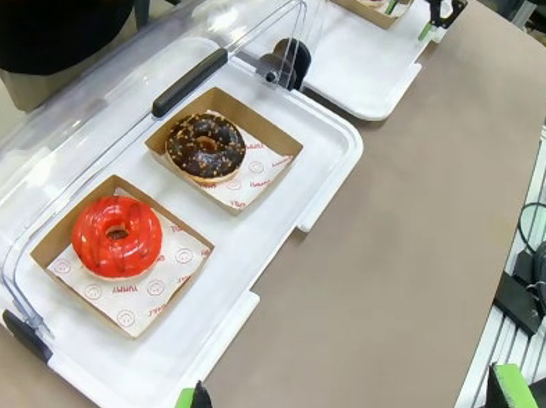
[request] Please determine whether the spot at (374, 11) is closer to the camera than the spot at (457, 181).
[reply] no
[request] Depth reading at the spot at (427, 153) (inches)? A rough figure will do.
[reply] around 27 in
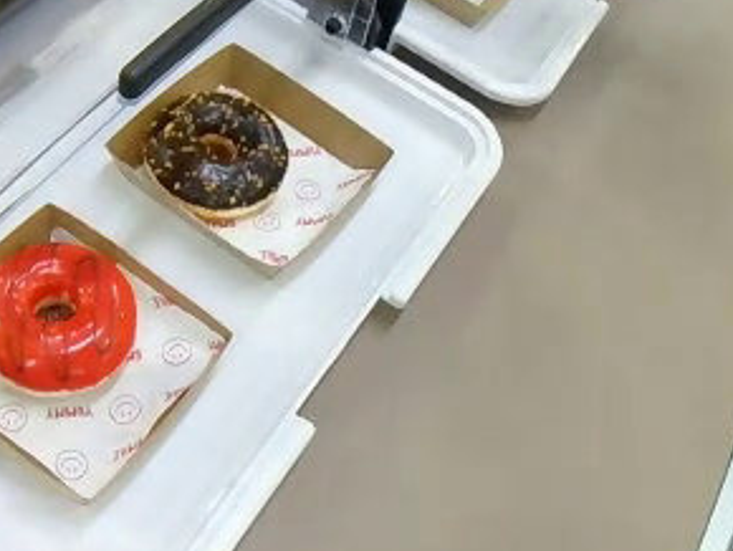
[request] Please determine whether the spot at (425, 446) is closer to the camera than the spot at (238, 521).
[reply] no
[request] Depth reading at the spot at (559, 542) (inches)? A rough figure will do.
[reply] around 21 in
